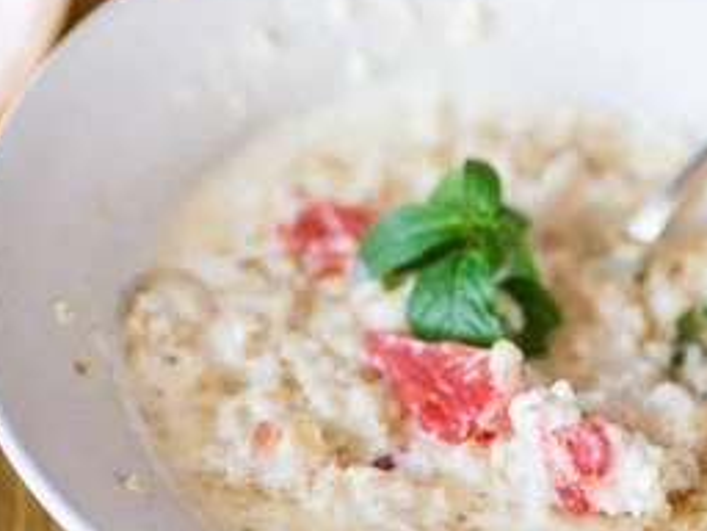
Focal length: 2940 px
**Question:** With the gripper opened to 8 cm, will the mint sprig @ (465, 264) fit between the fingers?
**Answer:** Yep.

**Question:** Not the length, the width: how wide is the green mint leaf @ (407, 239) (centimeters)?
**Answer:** 1.1

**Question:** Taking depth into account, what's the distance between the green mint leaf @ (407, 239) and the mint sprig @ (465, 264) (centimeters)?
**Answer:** 1.4

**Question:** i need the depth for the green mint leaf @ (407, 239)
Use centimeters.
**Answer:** 54.7

